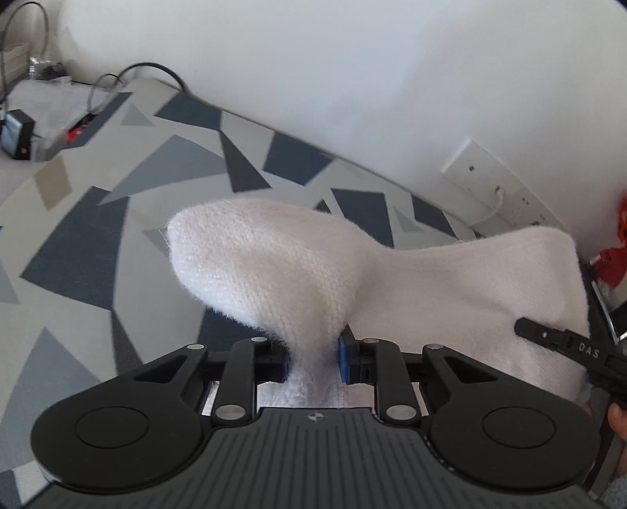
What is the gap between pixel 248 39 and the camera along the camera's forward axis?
1.069 feet

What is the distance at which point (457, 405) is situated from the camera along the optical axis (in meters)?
0.060

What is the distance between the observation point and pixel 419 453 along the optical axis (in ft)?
0.154

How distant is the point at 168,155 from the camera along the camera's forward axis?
30.5cm

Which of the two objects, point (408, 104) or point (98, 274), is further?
point (408, 104)

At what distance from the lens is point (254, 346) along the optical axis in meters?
0.101

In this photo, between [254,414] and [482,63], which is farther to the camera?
[482,63]

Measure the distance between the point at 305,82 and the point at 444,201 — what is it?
1.122ft

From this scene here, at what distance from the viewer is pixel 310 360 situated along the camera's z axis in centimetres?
11.5

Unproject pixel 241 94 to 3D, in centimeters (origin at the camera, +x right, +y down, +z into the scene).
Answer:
(-11.3, -25.7, 39.6)

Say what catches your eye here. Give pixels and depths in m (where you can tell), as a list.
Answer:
- fluffy white knitted garment [274, 266]
- patterned tabletop [78, 243]: 0.203 m
- black adaptor [16, 133]

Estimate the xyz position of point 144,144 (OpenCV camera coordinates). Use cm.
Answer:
(-21.1, -14.3, 30.0)

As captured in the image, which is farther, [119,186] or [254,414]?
[119,186]

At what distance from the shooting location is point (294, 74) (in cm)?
37.2

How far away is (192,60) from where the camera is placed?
346 millimetres

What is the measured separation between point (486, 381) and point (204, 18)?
0.490 meters

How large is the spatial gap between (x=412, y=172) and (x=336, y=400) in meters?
0.460

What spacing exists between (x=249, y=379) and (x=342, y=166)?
0.400m
